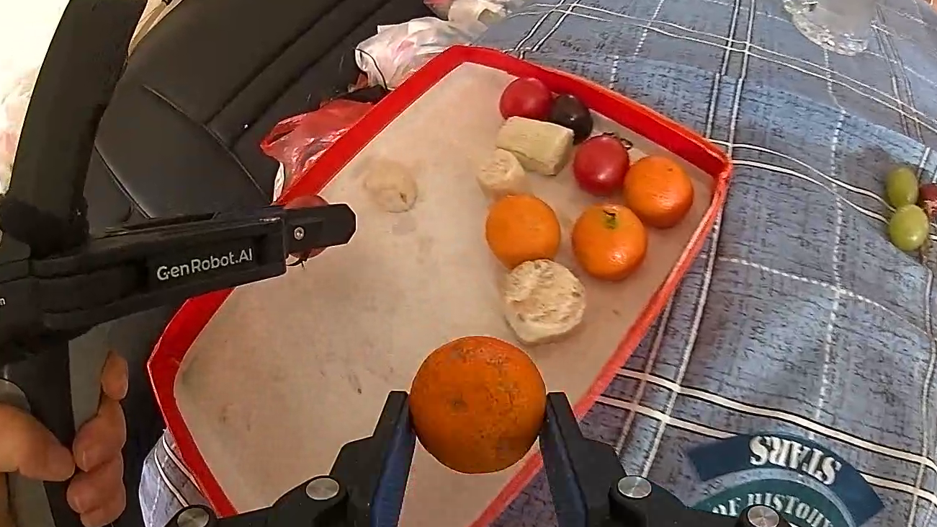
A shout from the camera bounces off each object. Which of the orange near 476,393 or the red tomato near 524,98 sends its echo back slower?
The red tomato
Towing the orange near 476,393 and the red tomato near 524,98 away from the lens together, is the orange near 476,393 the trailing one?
Yes
